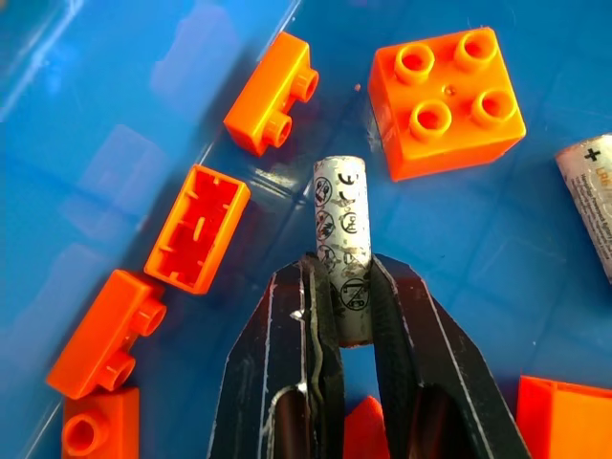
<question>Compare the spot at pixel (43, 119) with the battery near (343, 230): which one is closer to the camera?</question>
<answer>spot at pixel (43, 119)</answer>
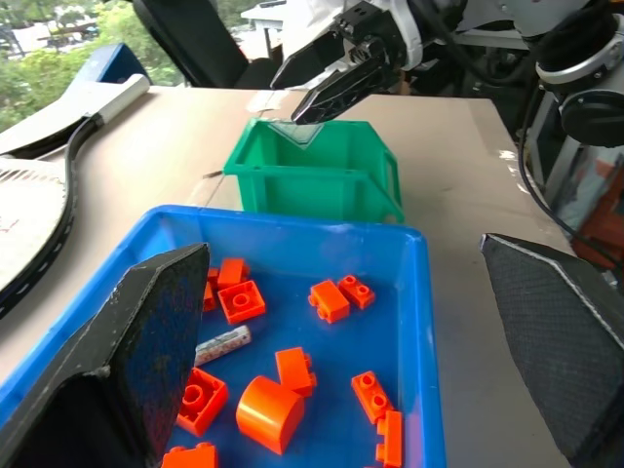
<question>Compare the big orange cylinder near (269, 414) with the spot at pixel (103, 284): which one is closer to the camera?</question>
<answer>big orange cylinder near (269, 414)</answer>
